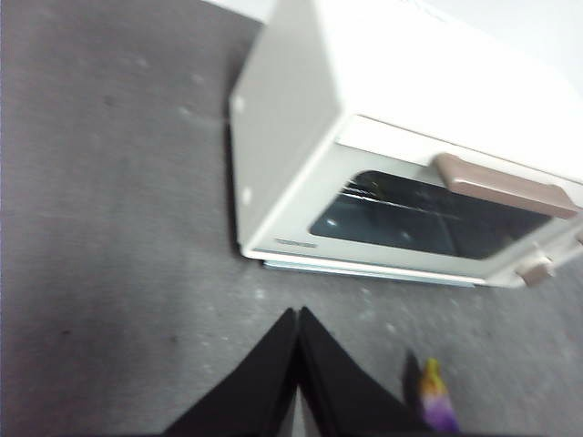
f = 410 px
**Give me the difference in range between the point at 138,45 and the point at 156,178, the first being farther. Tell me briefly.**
Estimated 0.105 m.

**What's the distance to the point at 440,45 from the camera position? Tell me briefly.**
About 0.341 m.

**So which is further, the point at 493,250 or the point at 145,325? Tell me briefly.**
The point at 493,250 is the farther one.

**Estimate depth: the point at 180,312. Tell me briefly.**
Close to 0.334 m.

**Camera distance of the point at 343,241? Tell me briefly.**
Roughly 0.367 m.

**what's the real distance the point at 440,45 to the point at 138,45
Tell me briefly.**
They're about 0.358 m apart.

